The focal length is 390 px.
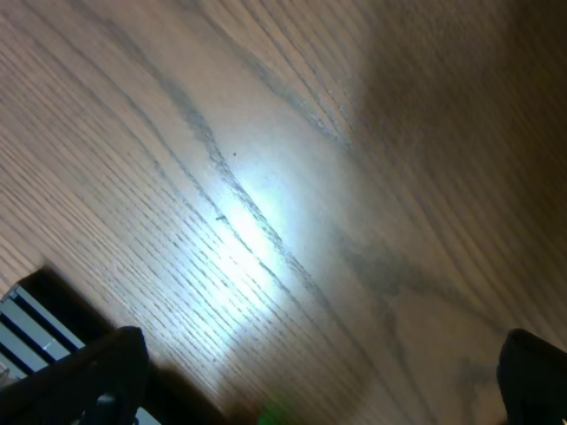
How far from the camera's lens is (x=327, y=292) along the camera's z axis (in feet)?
0.780

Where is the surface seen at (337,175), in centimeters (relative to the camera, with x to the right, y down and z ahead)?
(3.1, -2.1, 21.8)

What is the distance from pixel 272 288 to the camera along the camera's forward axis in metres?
0.244

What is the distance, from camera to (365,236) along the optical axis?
22.4 cm

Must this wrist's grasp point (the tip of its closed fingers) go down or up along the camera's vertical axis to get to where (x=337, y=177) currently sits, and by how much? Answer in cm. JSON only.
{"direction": "up", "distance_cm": 5.4}

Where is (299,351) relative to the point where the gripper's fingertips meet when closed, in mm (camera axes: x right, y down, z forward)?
(3, 57, 158)

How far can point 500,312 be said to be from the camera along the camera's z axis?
22.1 cm

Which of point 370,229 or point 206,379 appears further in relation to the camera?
point 206,379

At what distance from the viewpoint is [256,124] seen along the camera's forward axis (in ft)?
0.717

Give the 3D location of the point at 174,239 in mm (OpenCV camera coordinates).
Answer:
(-67, 17, 246)

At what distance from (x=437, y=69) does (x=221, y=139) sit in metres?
0.124

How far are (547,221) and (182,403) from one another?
26.9cm

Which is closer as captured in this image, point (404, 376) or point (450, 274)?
point (450, 274)

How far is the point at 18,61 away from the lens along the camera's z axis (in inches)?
9.21

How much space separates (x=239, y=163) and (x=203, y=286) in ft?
0.275

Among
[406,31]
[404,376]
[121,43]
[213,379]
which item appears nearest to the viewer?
[406,31]

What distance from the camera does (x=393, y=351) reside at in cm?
24.1

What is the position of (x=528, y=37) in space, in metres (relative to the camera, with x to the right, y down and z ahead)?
(0.124, -0.089, 0.182)

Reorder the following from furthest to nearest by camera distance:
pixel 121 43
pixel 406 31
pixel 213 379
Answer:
pixel 213 379 → pixel 121 43 → pixel 406 31

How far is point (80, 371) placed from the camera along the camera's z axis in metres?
0.076

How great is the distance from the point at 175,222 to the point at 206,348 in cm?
9.0

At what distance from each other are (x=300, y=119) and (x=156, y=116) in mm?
84

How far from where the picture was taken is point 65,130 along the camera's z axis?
24.0 cm

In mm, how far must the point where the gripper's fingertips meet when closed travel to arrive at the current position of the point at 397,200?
140

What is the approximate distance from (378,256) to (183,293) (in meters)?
0.128

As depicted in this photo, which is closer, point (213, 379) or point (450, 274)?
point (450, 274)

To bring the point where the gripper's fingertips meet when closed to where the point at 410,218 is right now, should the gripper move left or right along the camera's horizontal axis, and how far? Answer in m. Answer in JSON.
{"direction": "right", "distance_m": 0.065}
